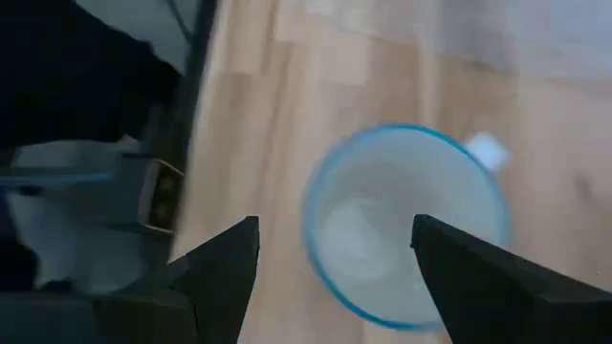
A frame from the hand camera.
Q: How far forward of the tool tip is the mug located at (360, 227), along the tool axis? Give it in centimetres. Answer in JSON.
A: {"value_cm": 10.2}
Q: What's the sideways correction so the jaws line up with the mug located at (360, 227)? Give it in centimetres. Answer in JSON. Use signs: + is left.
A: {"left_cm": -2.8}
